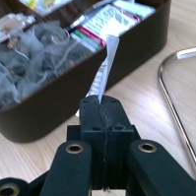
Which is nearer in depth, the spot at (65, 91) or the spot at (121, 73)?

the spot at (65, 91)

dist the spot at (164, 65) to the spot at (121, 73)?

5.5 cm

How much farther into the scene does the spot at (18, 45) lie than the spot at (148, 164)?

17.7 cm

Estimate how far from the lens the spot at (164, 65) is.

26.4 cm

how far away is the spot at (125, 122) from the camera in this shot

8.4 cm

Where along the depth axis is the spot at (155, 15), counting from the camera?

23.0 cm

